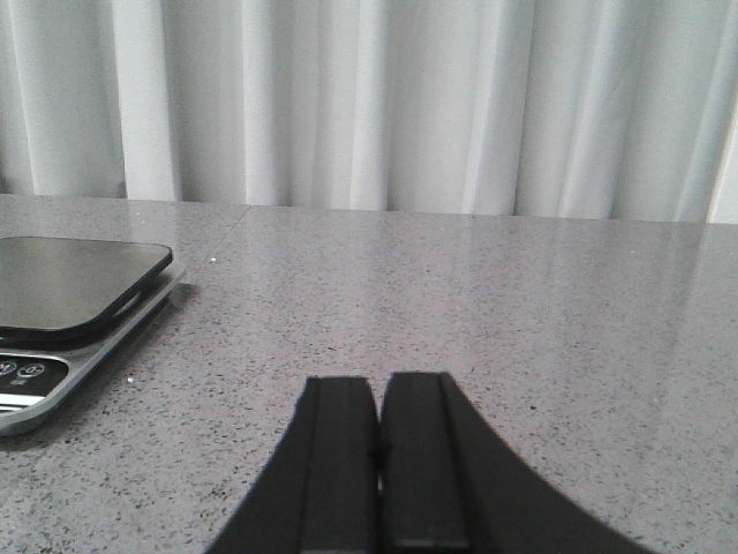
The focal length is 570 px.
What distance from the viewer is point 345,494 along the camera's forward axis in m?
0.074

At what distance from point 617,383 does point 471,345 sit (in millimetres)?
89

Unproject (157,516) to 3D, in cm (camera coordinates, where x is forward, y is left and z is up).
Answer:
(23.0, 8.4, -10.2)

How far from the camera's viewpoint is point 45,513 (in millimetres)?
229

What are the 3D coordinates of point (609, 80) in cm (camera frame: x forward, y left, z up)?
(65.5, -27.9, 21.0)

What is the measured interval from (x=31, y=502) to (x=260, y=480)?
0.691ft

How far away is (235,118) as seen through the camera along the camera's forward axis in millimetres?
695

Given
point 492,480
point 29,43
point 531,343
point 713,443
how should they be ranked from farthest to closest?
point 29,43 > point 531,343 > point 713,443 > point 492,480

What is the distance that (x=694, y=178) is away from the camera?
0.700m

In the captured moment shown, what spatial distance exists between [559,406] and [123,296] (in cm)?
26.1

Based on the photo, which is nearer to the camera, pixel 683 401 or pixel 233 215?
pixel 683 401

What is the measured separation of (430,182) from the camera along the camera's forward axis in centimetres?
72.5

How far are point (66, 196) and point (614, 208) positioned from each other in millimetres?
680

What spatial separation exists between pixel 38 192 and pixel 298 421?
2.406 feet

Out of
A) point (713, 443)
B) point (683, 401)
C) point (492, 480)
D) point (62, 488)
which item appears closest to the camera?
point (492, 480)

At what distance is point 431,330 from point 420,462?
1.041 ft

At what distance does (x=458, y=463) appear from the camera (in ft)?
0.263

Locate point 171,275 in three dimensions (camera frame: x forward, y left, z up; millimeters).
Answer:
(415, 141, -8)

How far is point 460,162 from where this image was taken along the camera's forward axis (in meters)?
0.710

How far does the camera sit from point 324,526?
69mm

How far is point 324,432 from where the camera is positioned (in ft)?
0.287

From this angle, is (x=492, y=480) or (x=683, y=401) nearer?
(x=492, y=480)

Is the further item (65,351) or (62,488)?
(65,351)
